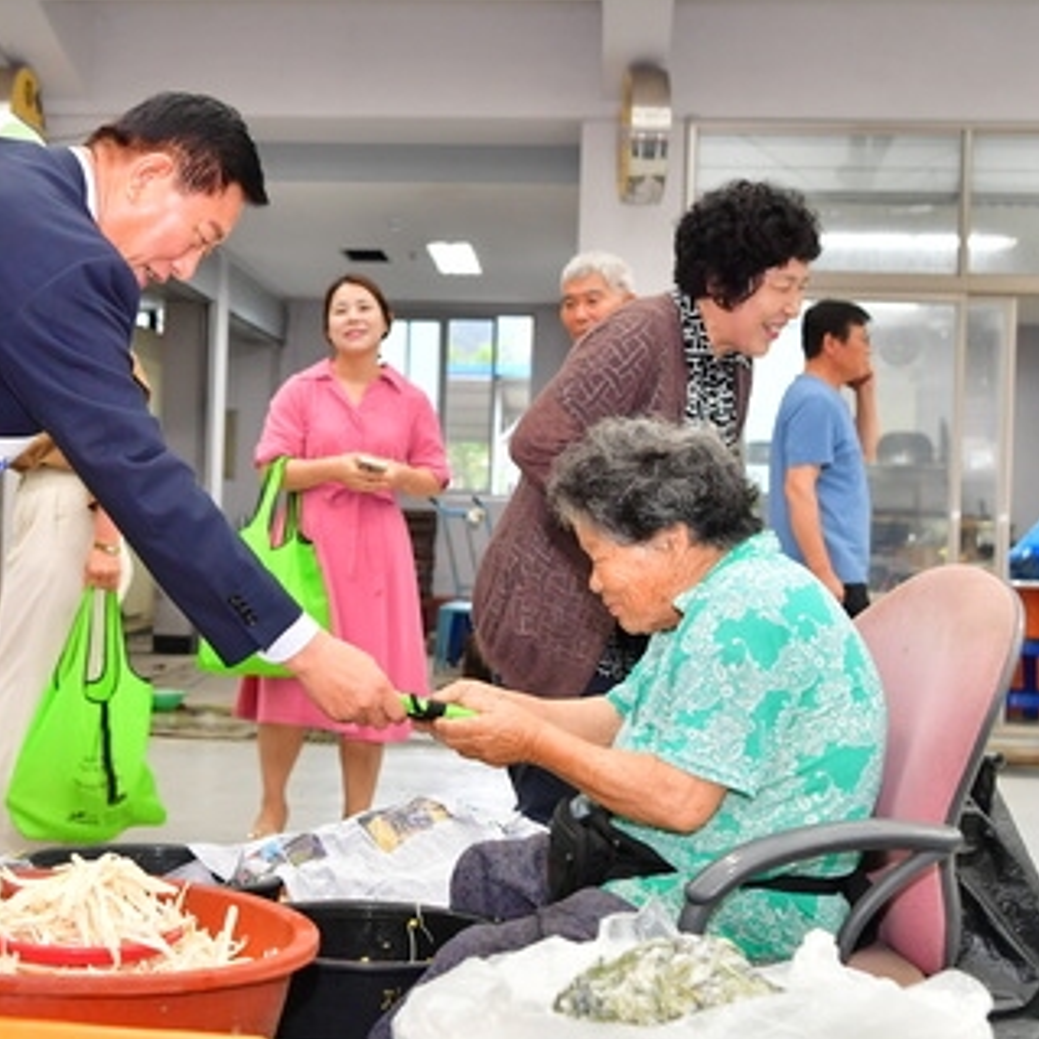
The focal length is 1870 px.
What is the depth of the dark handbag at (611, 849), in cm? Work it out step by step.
Opposite edges: (547, 869), (675, 869)
Actual size ≈ 16.0 cm
Apparent size = 675 - 547 = 128 px
Depth = focal length * actual size / apparent size = 1870 * 16.0 / 128 = 233.8 cm
